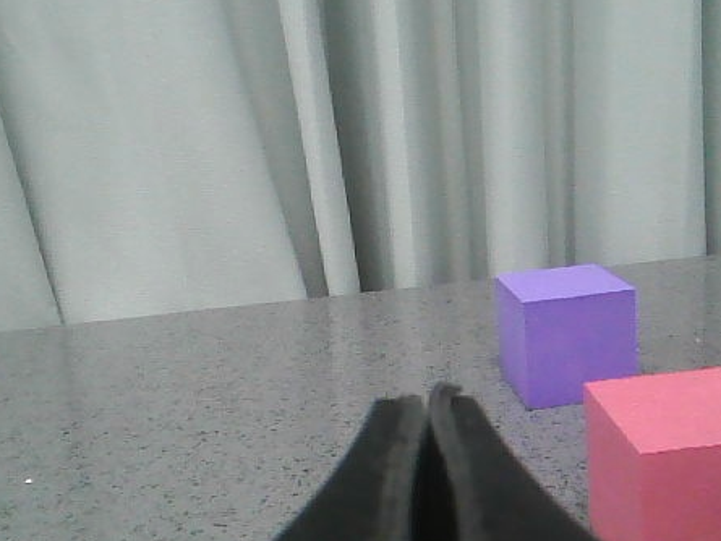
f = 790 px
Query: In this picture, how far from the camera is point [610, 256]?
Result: 69.2 centimeters
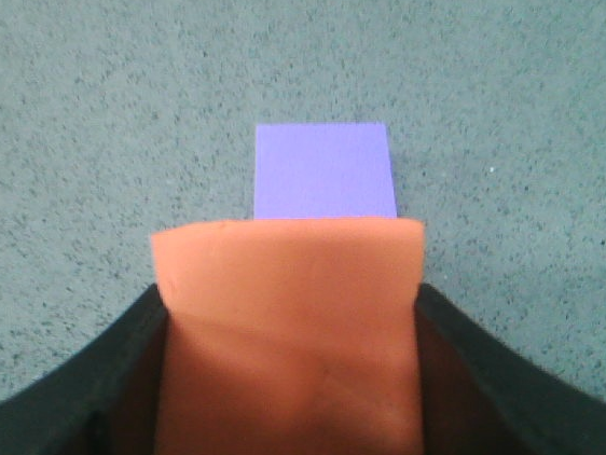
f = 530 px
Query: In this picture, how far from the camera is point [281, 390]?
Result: 10.6 centimeters
